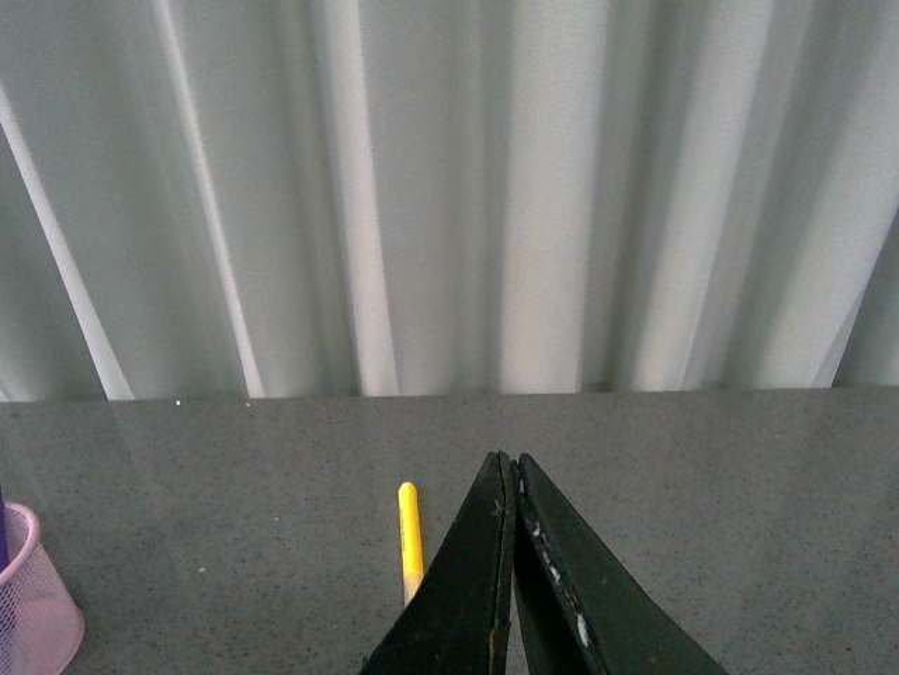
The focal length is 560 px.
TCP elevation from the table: 295 millimetres
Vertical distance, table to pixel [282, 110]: 302 millimetres
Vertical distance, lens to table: 364 millimetres
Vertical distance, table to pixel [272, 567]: 0 millimetres
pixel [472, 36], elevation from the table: 359 millimetres
